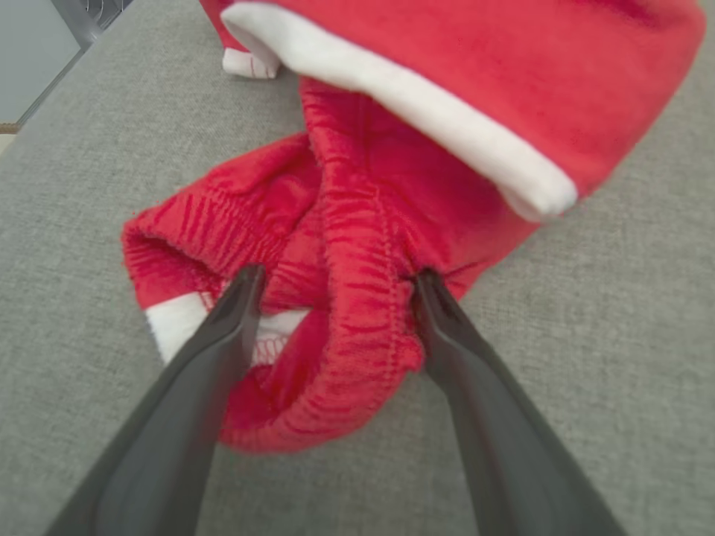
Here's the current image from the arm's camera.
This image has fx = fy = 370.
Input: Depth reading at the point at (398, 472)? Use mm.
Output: about 83 millimeters
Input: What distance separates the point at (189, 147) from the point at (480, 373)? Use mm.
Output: about 115 millimeters
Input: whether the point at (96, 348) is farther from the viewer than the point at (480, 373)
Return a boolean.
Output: true
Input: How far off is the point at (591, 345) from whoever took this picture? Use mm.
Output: about 92 millimeters
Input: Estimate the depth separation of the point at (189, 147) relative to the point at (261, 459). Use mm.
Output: about 39 millimeters
